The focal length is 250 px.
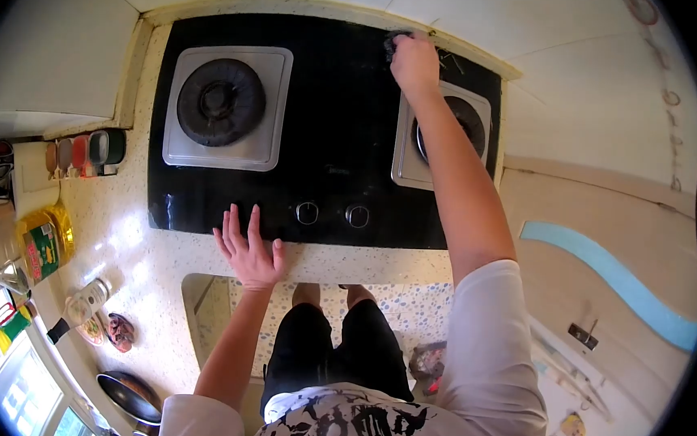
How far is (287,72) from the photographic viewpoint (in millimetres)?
384

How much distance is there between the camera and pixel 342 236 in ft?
2.890

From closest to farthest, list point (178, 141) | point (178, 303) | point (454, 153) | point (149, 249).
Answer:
point (454, 153)
point (178, 141)
point (149, 249)
point (178, 303)

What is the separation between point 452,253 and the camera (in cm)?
29.1

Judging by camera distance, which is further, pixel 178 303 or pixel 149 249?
pixel 178 303

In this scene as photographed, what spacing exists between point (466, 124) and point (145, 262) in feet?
2.485

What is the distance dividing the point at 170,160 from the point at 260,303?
12.56 inches

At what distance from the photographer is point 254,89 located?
359 mm

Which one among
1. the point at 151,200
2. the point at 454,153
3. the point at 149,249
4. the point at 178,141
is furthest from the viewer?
the point at 151,200

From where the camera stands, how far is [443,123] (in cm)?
30.7

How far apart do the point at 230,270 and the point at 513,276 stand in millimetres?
485

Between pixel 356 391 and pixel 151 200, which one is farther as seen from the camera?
pixel 151 200

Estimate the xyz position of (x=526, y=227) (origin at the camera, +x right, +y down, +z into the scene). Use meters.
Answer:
(0.999, 0.059, 1.139)

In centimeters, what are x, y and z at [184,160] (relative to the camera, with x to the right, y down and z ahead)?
(-30.0, -10.5, 37.8)

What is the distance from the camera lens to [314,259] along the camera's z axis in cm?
49.0

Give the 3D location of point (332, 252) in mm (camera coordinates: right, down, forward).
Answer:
(-31, 69, 498)

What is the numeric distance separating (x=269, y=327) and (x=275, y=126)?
133.2cm

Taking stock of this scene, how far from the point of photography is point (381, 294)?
4.857 ft

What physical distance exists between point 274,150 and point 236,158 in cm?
6.9

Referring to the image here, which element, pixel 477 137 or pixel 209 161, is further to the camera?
pixel 477 137

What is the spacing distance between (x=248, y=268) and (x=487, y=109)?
609 mm

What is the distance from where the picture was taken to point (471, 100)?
0.466m

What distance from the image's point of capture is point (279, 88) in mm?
390
